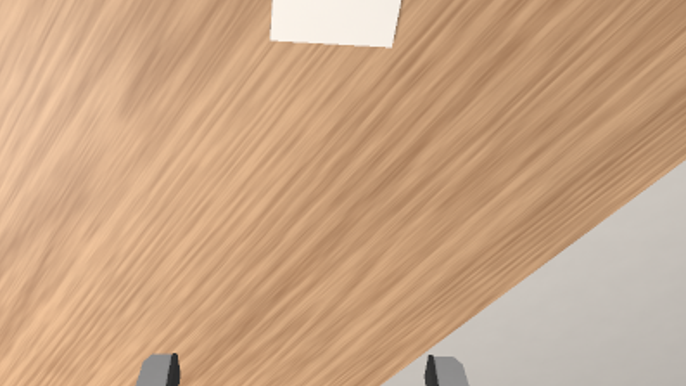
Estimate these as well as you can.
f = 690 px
Distance from the claw tips to point x=253, y=244 is estimated at 24.5 cm.
The approach-axis offset between the TCP and point x=211, y=113 is 19.3 cm.
The left/right displacement of point x=211, y=113 relative to the tool tip is 4.0 cm left.
Depth-wise, along the approach, point x=443, y=87 lies in front of the fingers by 19.9 cm.
Compared with the fingertips, point x=443, y=87 sits off to the side by 5.9 cm right.
